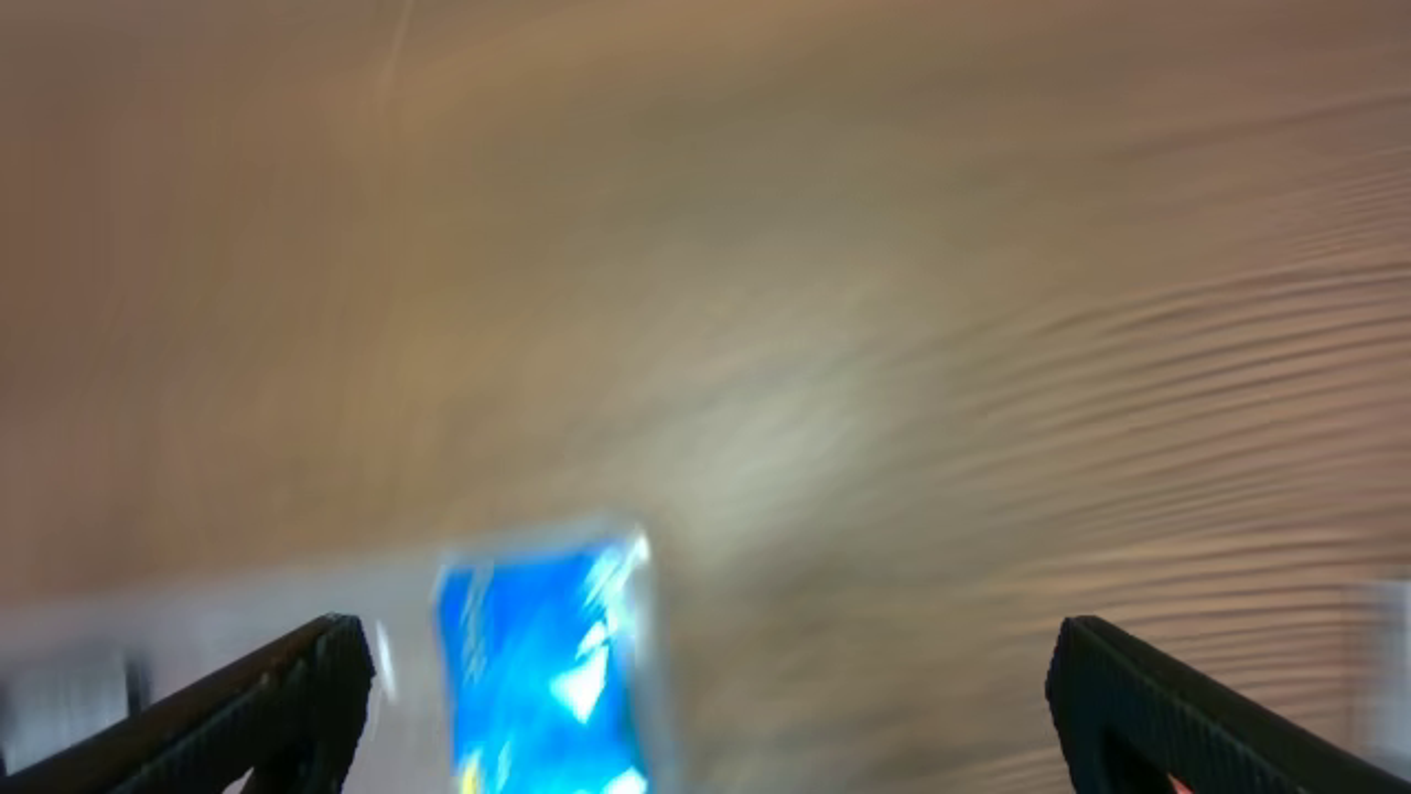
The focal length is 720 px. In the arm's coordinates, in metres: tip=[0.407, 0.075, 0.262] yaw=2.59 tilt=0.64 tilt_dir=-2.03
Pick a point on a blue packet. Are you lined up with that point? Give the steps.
Blue packet: at (536, 614)
Going straight down, the gripper lands at: (741, 577)
Offset right in the image ≈ -0.092 m
Offset up in the image ≈ -0.016 m
Image right, in the arm's axes = (cos(yaw), sin(yaw)) = (cos(2.59), sin(2.59)) = (-0.852, 0.524)
Image up, in the arm's axes = (-sin(yaw), cos(yaw)) = (-0.524, -0.852)
Move = offset right × image right + offset up × image up = -0.092 × (-0.852, 0.524) + (-0.016) × (-0.524, -0.852) = (0.087, -0.035) m
Goal = tip + move = (0.407, 0.075) + (0.087, -0.035) = (0.494, 0.040) m
Distance to move = √(0.087² + (-0.035)²) = 0.094 m
Lined up (within 0.02 m)? 0.094 ≥ 0.02, so no
